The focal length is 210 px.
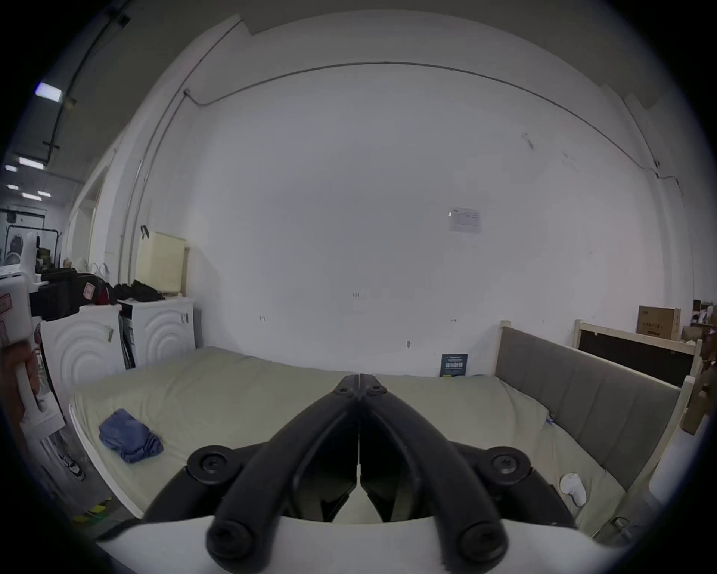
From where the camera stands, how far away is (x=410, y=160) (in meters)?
1.258

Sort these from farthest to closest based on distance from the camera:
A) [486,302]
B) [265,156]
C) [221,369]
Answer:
[265,156] > [486,302] > [221,369]

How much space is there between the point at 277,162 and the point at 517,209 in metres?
1.794

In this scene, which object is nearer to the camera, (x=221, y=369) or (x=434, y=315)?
(x=221, y=369)

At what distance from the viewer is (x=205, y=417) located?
0.545 m

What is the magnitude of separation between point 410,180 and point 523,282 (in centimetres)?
102.4

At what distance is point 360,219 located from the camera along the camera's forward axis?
128.8cm

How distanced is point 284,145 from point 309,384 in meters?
1.680

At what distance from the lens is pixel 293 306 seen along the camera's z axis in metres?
1.329

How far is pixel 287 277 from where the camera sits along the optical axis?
4.385 ft

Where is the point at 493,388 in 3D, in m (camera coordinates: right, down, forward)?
(0.702, 0.525, 0.875)

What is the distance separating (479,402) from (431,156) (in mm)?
1506

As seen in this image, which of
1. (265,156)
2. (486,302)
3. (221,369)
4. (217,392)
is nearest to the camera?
(217,392)

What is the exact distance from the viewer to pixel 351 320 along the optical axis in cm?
128.5

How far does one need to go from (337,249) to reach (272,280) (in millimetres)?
483

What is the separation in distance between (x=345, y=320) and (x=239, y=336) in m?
0.813

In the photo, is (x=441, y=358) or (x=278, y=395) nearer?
(x=278, y=395)

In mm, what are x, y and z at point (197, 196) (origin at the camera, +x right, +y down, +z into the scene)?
(-1481, -834, 1461)

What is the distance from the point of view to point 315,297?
51.70 inches

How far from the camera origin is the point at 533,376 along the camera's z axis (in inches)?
27.45

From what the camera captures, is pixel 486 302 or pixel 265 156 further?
pixel 265 156

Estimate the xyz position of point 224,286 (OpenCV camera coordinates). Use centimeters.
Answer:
(-100.9, -0.6, 140.0)

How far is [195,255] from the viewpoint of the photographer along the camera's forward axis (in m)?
1.448
